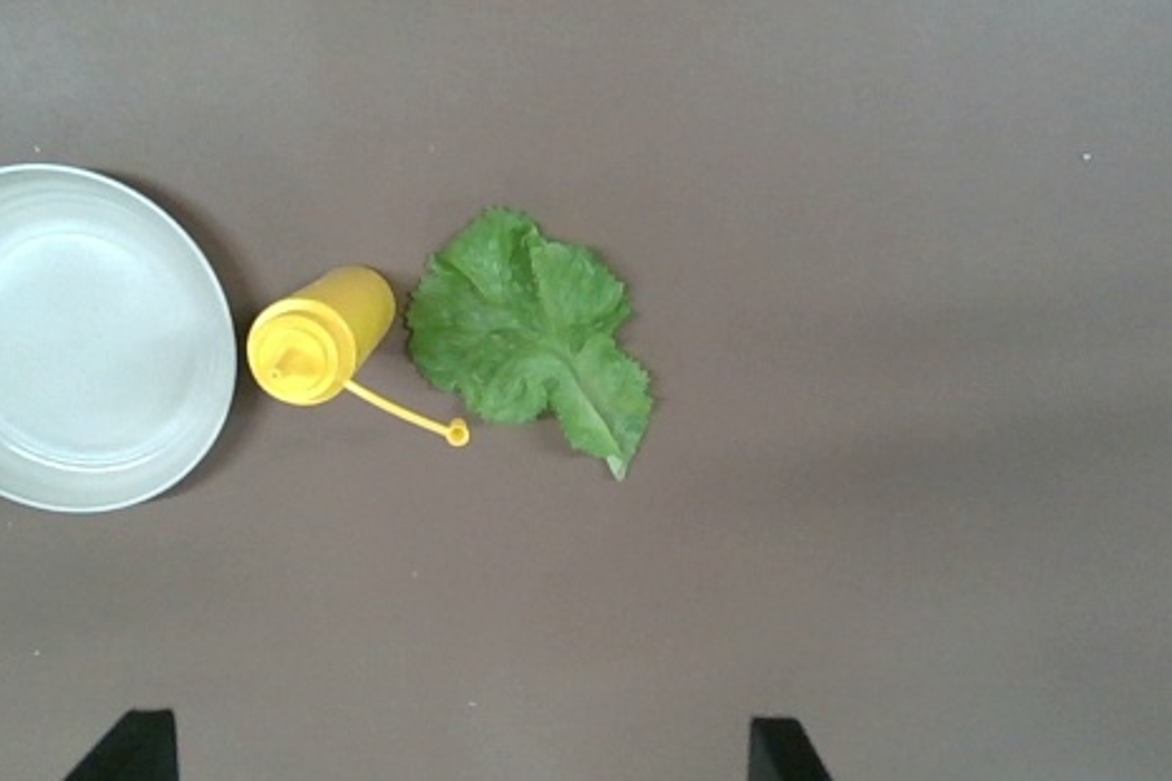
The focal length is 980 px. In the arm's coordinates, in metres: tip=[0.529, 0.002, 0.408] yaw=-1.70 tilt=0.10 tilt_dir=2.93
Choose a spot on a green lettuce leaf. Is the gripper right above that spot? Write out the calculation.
Green lettuce leaf: pixel (515, 311)
Spot straight below the gripper: (515, 337)
Offset right in the picture ≈ 0.000 m
Offset up in the picture ≈ 0.014 m
Picture right, in the arm's axes = (cos(yaw), sin(yaw)) = (cos(-1.70), sin(-1.70)) = (-0.129, -0.992)
Picture up, in the arm's axes = (-sin(yaw), cos(yaw)) = (0.992, -0.129)
Move = offset right × picture right + offset up × picture up = 0.000 × (-0.129, -0.992) + 0.014 × (0.992, -0.129) = (0.014, -0.002) m
New position = tip + move = (0.529, 0.002) + (0.014, -0.002) = (0.543, 0.000) m
Distance to move = √(0.014² + (-0.002)²) = 0.014 m
Lined up (within 0.02 m)? 0.014 < 0.02, so yes
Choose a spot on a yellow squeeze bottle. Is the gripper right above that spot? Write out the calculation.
Yellow squeeze bottle: pixel (308, 343)
Spot straight below the gripper: (515, 337)
Offset right in the picture ≈ -0.083 m
Offset up in the picture ≈ 0.021 m
Picture right, in the arm's axes = (cos(yaw), sin(yaw)) = (cos(-1.70), sin(-1.70)) = (-0.129, -0.992)
Picture up, in the arm's axes = (-sin(yaw), cos(yaw)) = (0.992, -0.129)
Move = offset right × picture right + offset up × picture up = -0.083 × (-0.129, -0.992) + 0.021 × (0.992, -0.129) = (0.032, 0.080) m
New position = tip + move = (0.529, 0.002) + (0.032, 0.080) = (0.561, 0.082) m
Distance to move = √(0.032² + 0.080²) = 0.086 m
Lined up (within 0.02 m)? 0.086 ≥ 0.02, so no
